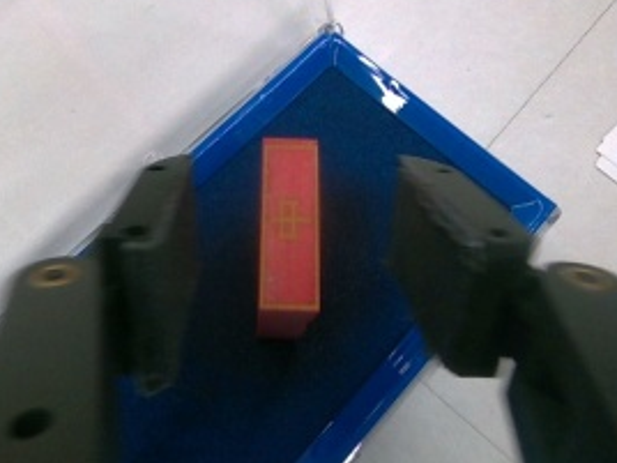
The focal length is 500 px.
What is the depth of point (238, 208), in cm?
13.5
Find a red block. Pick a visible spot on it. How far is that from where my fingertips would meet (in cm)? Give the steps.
Where the fingertips would meet: pixel (282, 220), depth ≈ 10.8 cm
Red block: pixel (288, 295), depth ≈ 9.7 cm
Ahead = object depth - fingertip depth = 9.7 - 10.8 = -1.1 cm
Right of the fingertips ≈ 0.1 cm
Down from the fingertips ≈ 1.5 cm
Total distance = √(ahead² + right² + down²) = √((-1.1)² + 0.1² + 1.5²) = 1.9 cm
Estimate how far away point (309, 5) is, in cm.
17.2
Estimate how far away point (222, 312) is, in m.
0.126
